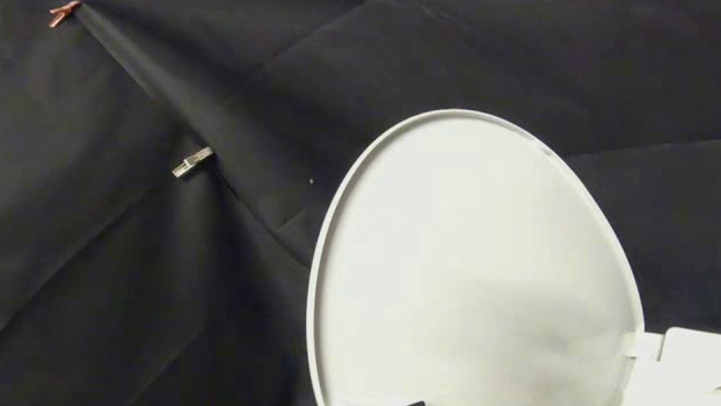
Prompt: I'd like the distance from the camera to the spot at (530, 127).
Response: ~577 millimetres

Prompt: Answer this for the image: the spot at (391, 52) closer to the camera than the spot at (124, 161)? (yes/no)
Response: yes

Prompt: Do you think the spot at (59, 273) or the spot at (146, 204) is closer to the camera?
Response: the spot at (59, 273)

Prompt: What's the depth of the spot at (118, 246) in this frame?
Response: ~766 millimetres

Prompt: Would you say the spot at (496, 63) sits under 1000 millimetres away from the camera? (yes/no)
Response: yes

